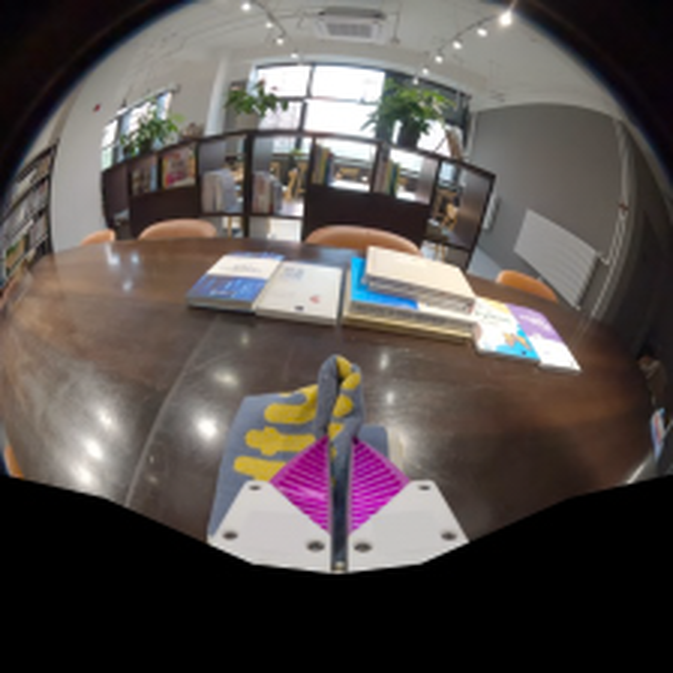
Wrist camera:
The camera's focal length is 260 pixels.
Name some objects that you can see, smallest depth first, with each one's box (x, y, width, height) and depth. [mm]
book: [349, 258, 126, 72]; 463 mm
book: [343, 273, 129, 70]; 471 mm
book: [508, 303, 72, 70]; 493 mm
book: [367, 246, 108, 66]; 494 mm
book: [186, 252, 96, 60]; 505 mm
book: [475, 297, 63, 67]; 515 mm
book: [255, 261, 88, 63]; 519 mm
orange chair: [138, 219, 78, 21]; 794 mm
orange chair: [306, 225, 115, 30]; 843 mm
orange chair: [496, 270, 63, 33]; 848 mm
dark wooden bookshelf: [102, 129, 394, 129]; 1201 mm

